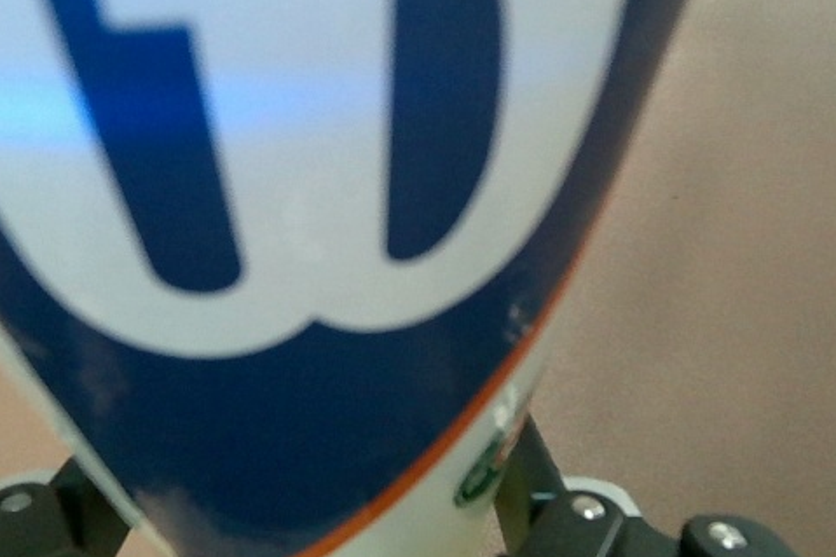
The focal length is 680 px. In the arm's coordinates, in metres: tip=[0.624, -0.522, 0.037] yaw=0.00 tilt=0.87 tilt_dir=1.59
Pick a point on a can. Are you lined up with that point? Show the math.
Can: pixel (276, 170)
Going straight down, the gripper lands at: (334, 502)
Offset right in the picture: about 0.007 m, after correcting for the viewing angle (in raw pixels, the point is left of the landing spot)
Offset up in the picture: about -0.026 m, after correcting for the viewing angle (in raw pixels, the point is above the landing spot)
Picture right, in the arm's axes = (cos(yaw), sin(yaw)) = (cos(0.00), sin(0.00)) = (1.000, 0.000)
Picture up, in the arm's axes = (-sin(yaw), cos(yaw)) = (0.000, 1.000)
Move = offset right * picture right + offset up * picture up = 0.007 * (1.000, 0.000) + (-0.026) * (0.000, 1.000) = (0.007, -0.026) m
New position = tip + move = (0.624, -0.522) + (0.007, -0.026) = (0.631, -0.548) m
Distance to move = sqrt(0.007^2 + (-0.026)^2) = 0.027 m
Lined up (within 0.02 m)? 0.027 >= 0.02, so no
